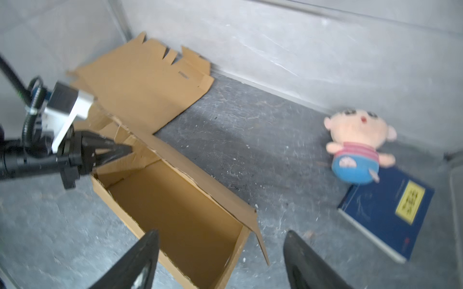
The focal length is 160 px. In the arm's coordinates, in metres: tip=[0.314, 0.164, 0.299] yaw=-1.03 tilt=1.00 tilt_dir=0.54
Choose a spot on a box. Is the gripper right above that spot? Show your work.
Box: at (175, 207)
Spot straight below the gripper: (219, 243)
Error right in the picture ≈ -0.097 m
Error up in the picture ≈ 0.065 m
Picture right, in the arm's axes = (cos(yaw), sin(yaw)) = (cos(-1.03), sin(-1.03)) = (0.515, -0.857)
Picture up, in the arm's axes = (-sin(yaw), cos(yaw)) = (0.857, 0.515)
Move = error right * picture right + error up * picture up = -0.097 * (0.515, -0.857) + 0.065 * (0.857, 0.515) = (0.006, 0.117) m
Target = tip + move = (0.314, 0.164) + (0.006, 0.117) = (0.320, 0.281) m
Distance to move = sqrt(0.006^2 + 0.117^2) = 0.117 m
Lined up (within 0.02 m)? 0.117 >= 0.02, so no
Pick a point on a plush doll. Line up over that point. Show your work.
Plush doll: at (358, 147)
Spot straight below the gripper: (219, 243)
Error right in the picture ≈ 0.313 m
Error up in the picture ≈ 0.171 m
Picture right, in the arm's axes = (cos(yaw), sin(yaw)) = (cos(-1.03), sin(-1.03)) = (0.515, -0.857)
Picture up, in the arm's axes = (-sin(yaw), cos(yaw)) = (0.857, 0.515)
Move = error right * picture right + error up * picture up = 0.313 * (0.515, -0.857) + 0.171 * (0.857, 0.515) = (0.308, -0.180) m
Target = tip + move = (0.314, 0.164) + (0.308, -0.180) = (0.622, -0.016) m
Distance to move = sqrt(0.308^2 + (-0.180)^2) = 0.357 m
Lined up before moving (within 0.02 m)? 0.357 >= 0.02, so no
